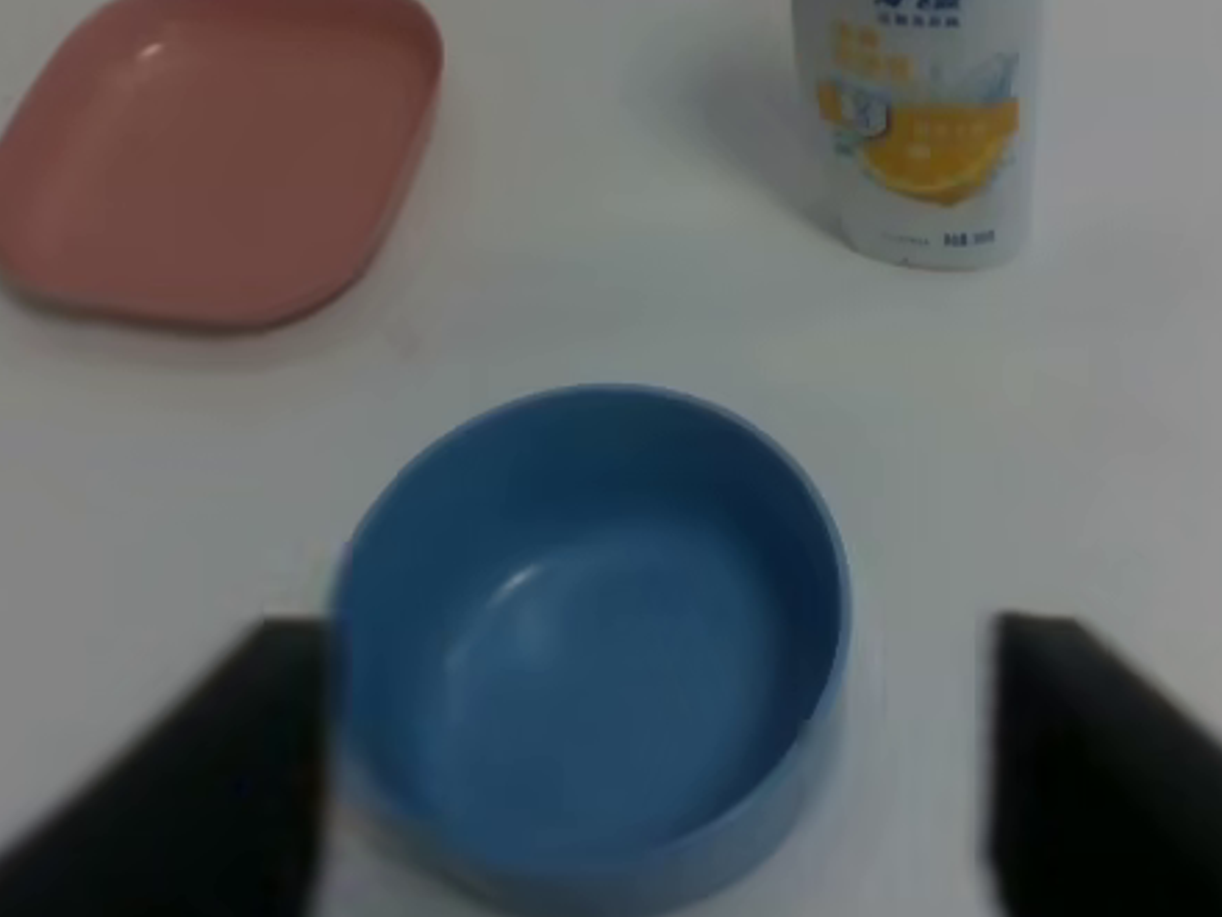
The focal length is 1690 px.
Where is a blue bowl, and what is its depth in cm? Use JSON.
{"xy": [592, 598], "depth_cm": 41.0}
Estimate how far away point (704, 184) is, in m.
0.497
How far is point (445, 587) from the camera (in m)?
0.402
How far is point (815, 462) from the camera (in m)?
0.435
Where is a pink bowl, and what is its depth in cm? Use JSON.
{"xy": [204, 168], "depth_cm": 52.6}
